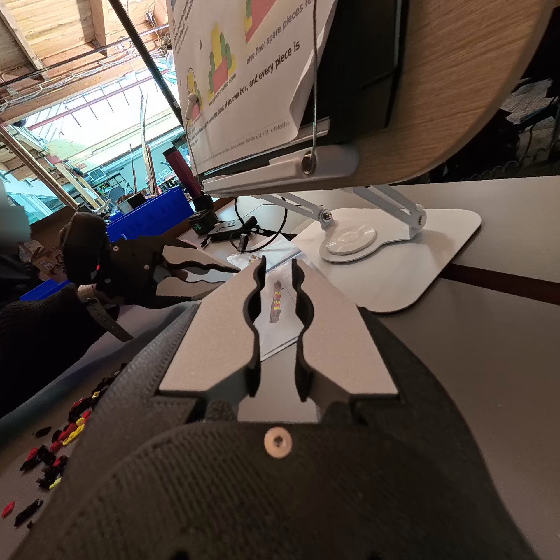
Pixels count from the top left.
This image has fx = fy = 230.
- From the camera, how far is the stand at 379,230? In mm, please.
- In this image, the depth of the stand at 379,230 is roughly 292 mm.
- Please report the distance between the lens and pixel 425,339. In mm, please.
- The camera sees pixel 425,339 at a depth of 172 mm.
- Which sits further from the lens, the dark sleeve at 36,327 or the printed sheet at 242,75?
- As for the printed sheet at 242,75 and the dark sleeve at 36,327, the farther away is the dark sleeve.
